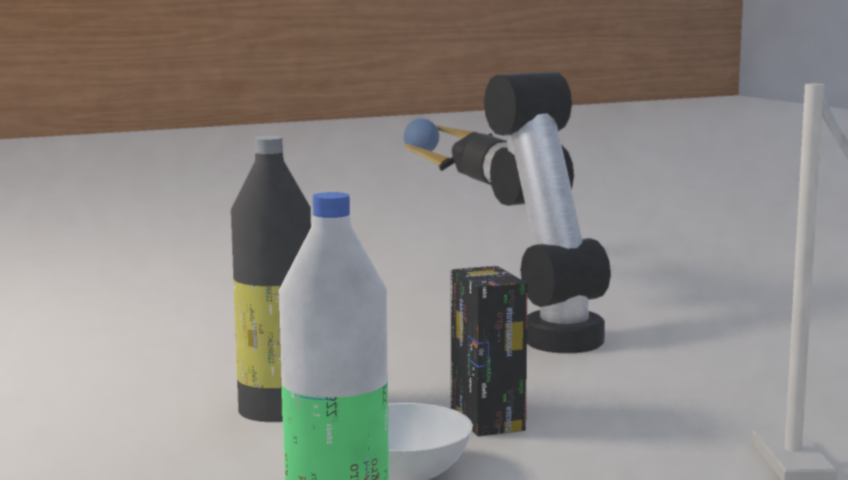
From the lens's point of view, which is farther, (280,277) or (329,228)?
(280,277)

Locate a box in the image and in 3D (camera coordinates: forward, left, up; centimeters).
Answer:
(489, 348), at (133.9, -6.9, -11.5)

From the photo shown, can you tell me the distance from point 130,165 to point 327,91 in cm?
110.3

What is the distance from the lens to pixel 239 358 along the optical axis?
140.9 cm

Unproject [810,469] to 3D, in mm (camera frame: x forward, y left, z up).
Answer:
(1225, -373, -222)

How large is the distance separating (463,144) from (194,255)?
0.611m

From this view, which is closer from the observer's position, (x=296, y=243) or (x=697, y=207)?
(x=296, y=243)

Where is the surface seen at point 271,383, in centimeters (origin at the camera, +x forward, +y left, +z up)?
(139.3, 16.8, -15.8)

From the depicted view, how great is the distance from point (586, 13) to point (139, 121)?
66.51 inches

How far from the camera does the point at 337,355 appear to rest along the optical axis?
3.300 feet

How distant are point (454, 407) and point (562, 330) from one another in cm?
27.1

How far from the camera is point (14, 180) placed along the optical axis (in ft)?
10.016

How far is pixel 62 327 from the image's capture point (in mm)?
1784

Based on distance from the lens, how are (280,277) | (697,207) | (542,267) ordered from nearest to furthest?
1. (280,277)
2. (542,267)
3. (697,207)

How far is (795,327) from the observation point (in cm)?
124.6

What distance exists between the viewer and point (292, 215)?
4.476 feet

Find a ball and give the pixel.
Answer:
(422, 134)

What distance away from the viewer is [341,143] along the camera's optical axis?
3.680 meters

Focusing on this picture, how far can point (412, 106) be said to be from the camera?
173.13 inches
